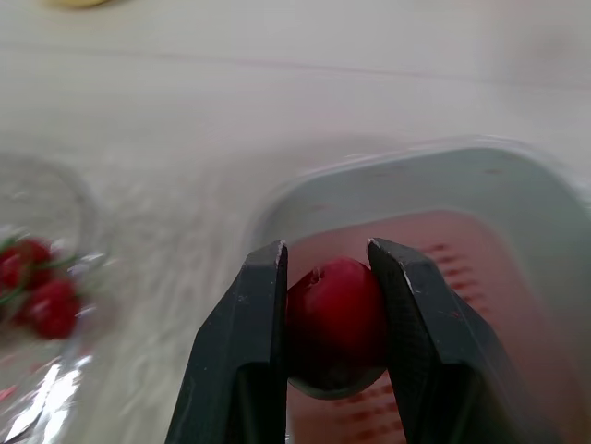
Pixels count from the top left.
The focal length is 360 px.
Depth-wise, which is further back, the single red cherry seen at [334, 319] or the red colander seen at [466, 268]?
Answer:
the red colander
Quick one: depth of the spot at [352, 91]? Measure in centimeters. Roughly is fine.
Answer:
around 29 cm
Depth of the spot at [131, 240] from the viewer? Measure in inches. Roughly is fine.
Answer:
around 9 in
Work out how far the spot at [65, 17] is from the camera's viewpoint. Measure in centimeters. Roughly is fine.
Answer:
around 32 cm
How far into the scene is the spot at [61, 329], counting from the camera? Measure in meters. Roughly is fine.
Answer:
around 0.18 m
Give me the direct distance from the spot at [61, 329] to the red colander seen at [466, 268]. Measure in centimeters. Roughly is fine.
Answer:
around 22 cm
